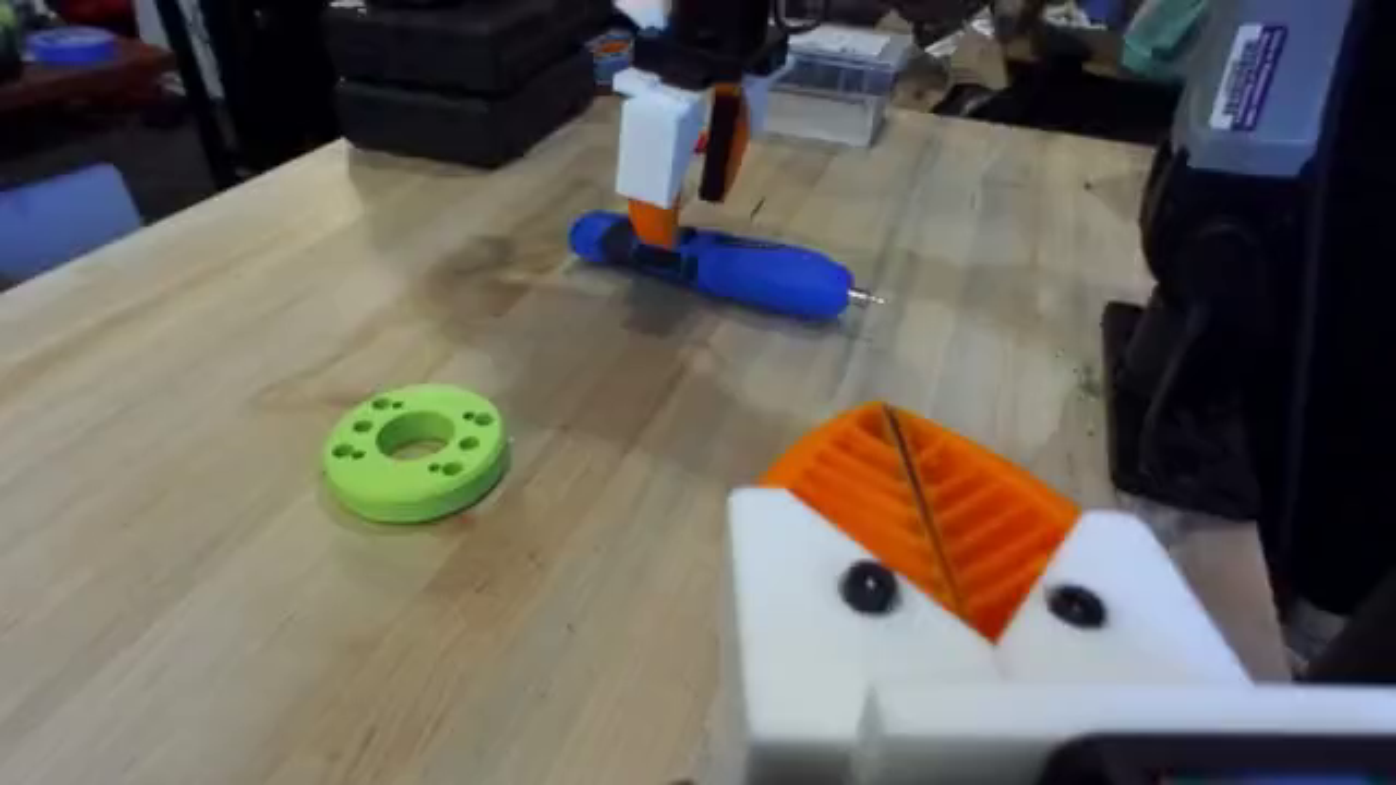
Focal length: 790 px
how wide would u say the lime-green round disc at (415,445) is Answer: ~8.4 cm
